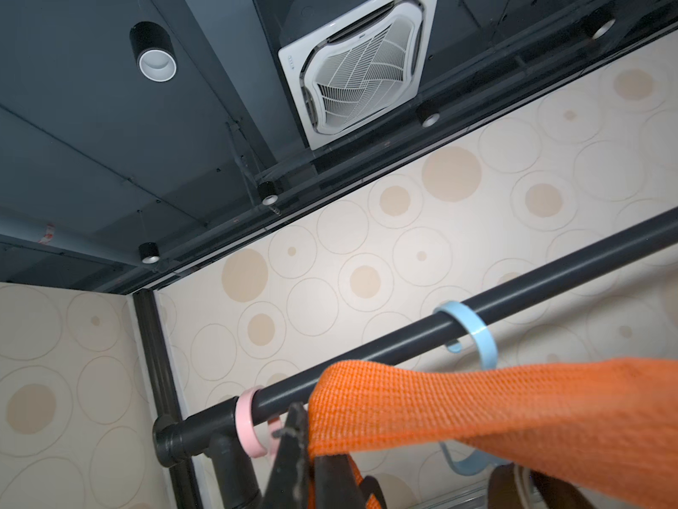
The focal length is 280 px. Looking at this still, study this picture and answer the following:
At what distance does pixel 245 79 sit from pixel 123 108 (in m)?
1.11

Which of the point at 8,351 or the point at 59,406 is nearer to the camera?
the point at 8,351

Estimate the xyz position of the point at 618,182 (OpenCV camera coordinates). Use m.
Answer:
(0.465, -0.114, 0.531)

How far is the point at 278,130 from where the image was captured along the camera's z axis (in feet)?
7.61

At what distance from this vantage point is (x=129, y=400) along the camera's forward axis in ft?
1.53

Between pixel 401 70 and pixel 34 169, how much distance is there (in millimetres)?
2983

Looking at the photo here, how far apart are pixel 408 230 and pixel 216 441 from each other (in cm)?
45.8

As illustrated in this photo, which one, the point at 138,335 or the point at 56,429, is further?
the point at 138,335

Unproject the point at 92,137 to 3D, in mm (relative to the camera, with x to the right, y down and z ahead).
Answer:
(-2024, -898, 2121)

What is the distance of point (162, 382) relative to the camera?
52.1cm

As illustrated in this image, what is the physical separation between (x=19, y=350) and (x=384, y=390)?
1.649ft

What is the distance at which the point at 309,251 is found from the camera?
1.855ft

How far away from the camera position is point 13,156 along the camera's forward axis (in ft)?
6.31

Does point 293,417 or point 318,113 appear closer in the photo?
point 293,417

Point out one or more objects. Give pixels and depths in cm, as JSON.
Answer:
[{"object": "pink hook", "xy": [246, 423], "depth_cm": 16.9}]

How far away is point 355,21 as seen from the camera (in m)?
1.60

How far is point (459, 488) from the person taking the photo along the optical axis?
1.551ft

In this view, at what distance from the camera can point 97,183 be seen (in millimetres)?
2537
